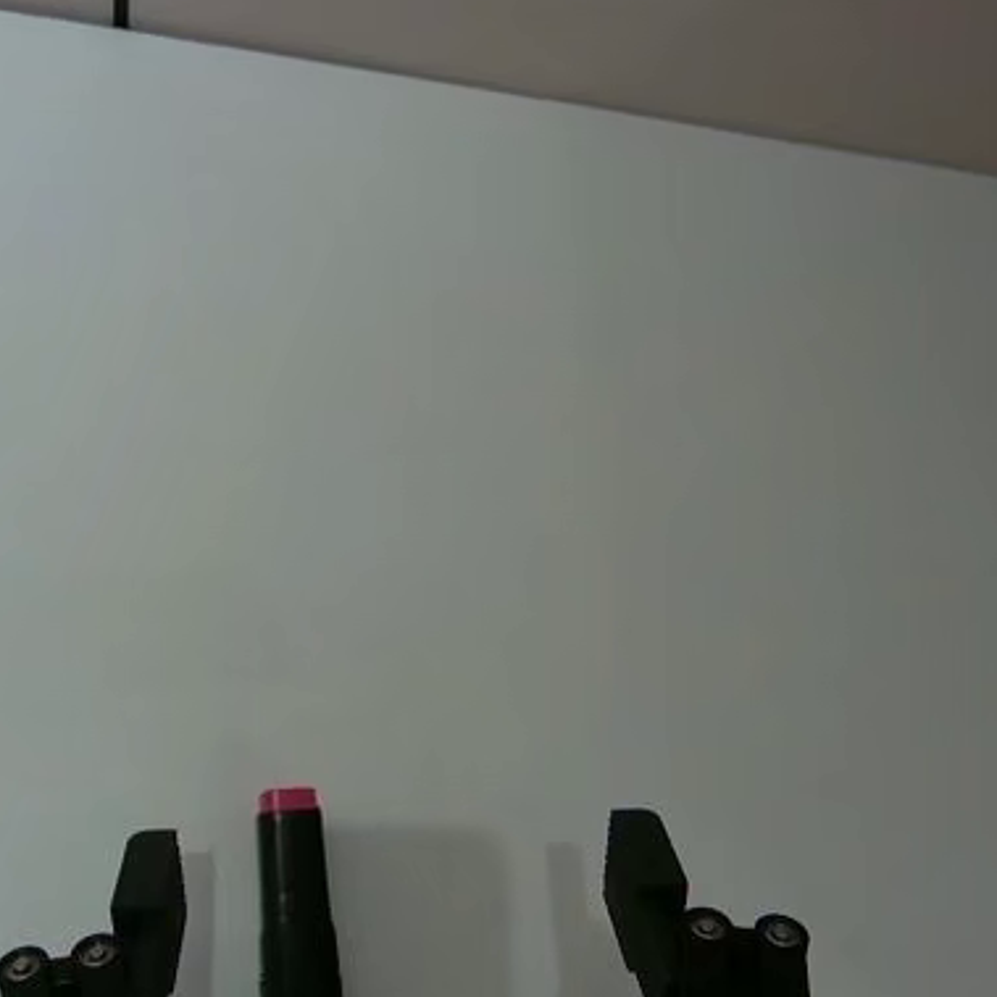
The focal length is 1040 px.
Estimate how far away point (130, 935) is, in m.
0.15
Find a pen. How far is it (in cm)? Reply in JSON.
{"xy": [293, 927], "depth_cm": 20.8}
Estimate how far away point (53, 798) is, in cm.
22.6
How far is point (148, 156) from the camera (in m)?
0.31
